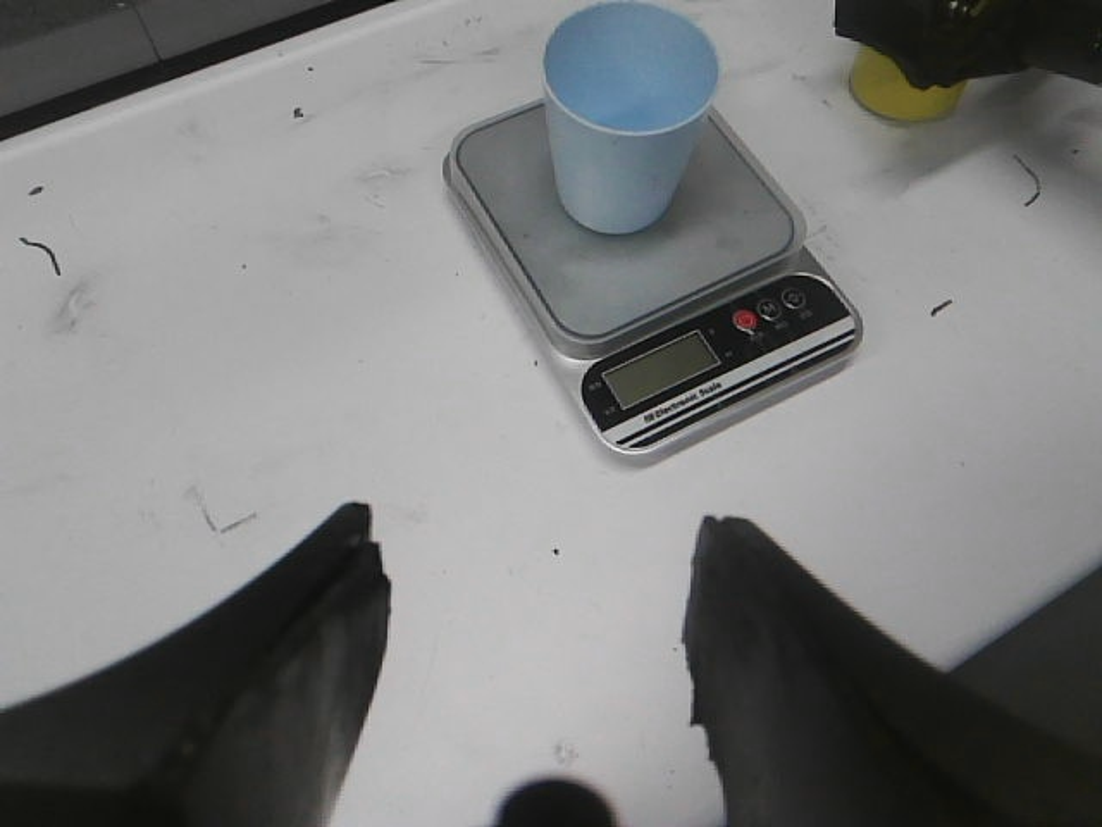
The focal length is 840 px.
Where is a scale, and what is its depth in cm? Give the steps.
Pixel: (679, 326)
Edges: (530, 318), (770, 181)
Size in pixels = √((770 - 530)² + (318 - 181)²) = 276 px
True size ≈ 14.4 cm
Depth = focal length · true size / size in pixels = 840 · 14.4 / 276 = 43.8 cm
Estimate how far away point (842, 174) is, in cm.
48.4
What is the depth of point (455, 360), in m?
0.42
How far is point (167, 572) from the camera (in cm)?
37.1
